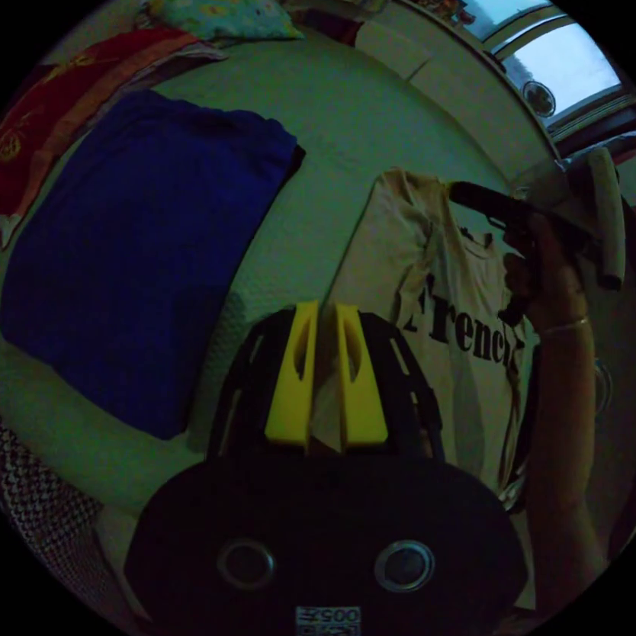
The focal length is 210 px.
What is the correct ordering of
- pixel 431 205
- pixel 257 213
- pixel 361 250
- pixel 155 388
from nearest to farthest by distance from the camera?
pixel 155 388, pixel 257 213, pixel 361 250, pixel 431 205

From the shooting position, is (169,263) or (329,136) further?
(329,136)

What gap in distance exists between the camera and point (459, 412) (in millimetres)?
331

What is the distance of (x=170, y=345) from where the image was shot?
170 millimetres

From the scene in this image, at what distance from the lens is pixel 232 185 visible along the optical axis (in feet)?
0.677

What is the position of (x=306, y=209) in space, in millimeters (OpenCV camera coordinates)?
(-17, -147, 270)

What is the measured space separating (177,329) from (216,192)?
15.1cm

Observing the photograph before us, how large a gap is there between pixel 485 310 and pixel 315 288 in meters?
0.421

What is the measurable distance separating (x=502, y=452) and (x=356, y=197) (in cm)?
72.7

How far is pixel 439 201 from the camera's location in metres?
0.370

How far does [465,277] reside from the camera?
38.6cm

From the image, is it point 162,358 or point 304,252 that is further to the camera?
point 304,252

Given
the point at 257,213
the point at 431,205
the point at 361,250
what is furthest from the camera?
the point at 431,205

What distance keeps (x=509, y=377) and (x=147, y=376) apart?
73.0cm

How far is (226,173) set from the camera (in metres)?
0.206

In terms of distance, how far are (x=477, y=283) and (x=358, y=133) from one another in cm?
42.5

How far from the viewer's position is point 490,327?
0.408 meters

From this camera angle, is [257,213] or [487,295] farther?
[487,295]

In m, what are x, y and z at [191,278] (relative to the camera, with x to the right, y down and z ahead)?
(-0.121, -0.037, 0.182)

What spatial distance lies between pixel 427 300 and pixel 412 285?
0.047 metres

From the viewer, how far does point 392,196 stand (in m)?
0.334

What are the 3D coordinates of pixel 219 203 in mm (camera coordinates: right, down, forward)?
(-107, -121, 199)

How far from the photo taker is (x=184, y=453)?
18.3cm
